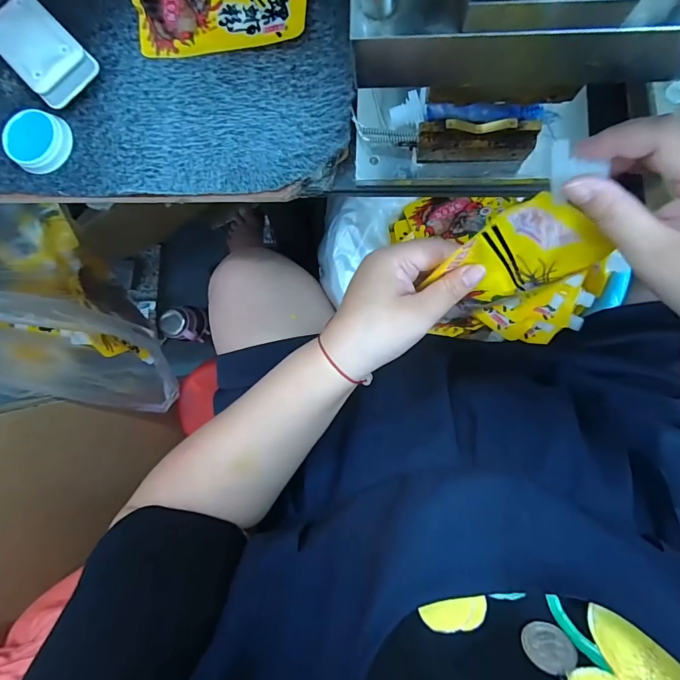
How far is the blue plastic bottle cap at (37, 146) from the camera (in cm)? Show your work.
Edges: (1, 141), (73, 141)
Physical size ~ 7.4 cm
Size in pixels = 73 - 1 = 72 px
Focal length ~ 400 px
Depth = focal length * physical size / size in pixels = 400 * 7.4 / 72 = 41.1 cm
